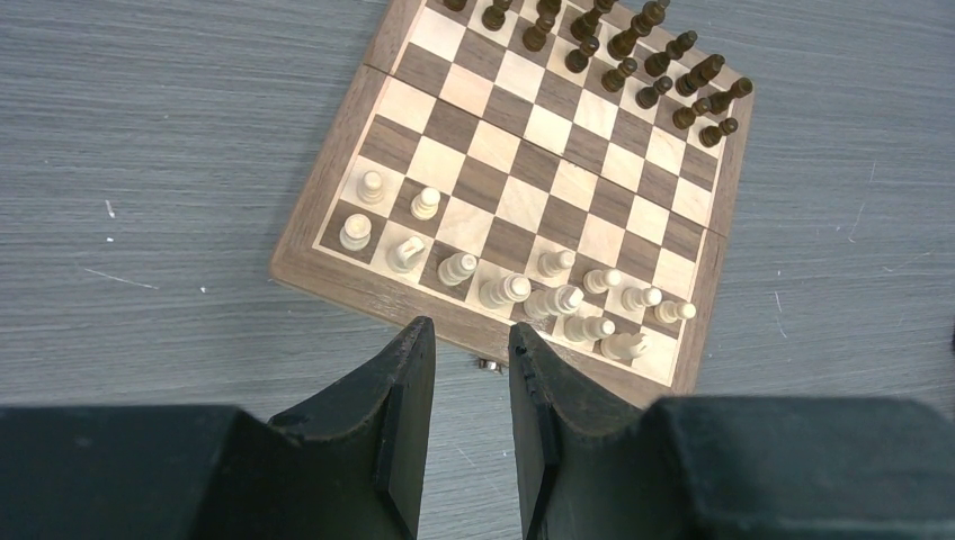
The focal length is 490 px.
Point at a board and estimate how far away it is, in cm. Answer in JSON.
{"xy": [565, 169], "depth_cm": 33.5}
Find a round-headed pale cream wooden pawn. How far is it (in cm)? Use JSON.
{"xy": [671, 312], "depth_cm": 32.9}
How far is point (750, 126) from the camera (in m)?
0.42
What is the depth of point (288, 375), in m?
0.29
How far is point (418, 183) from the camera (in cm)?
30.2
